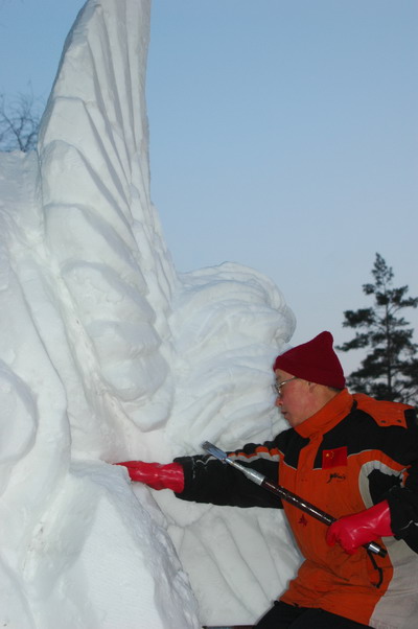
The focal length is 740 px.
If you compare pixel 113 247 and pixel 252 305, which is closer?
pixel 113 247

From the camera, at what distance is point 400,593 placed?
83.0 inches

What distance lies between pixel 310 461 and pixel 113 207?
3.30 ft

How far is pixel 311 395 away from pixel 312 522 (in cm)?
39

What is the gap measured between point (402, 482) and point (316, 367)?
443 mm

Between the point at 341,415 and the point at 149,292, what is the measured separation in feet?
2.46

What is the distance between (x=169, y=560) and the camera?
2043mm

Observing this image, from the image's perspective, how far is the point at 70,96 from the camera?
2.40 metres

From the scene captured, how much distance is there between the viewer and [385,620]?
6.82ft

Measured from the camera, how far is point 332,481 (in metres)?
2.21

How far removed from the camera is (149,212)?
2.69 m

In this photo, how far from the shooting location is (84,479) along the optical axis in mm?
2004

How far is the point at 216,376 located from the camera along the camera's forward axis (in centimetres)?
252

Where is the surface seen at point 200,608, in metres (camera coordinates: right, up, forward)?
(-0.03, -0.96, 2.42)

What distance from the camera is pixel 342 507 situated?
220cm

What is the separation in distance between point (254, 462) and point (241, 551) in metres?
0.35

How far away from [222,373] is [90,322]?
1.81ft

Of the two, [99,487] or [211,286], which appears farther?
[211,286]

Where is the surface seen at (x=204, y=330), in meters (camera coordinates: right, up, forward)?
(-0.02, -0.06, 2.59)

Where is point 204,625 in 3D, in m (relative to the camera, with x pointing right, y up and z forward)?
(-0.02, -1.02, 2.42)
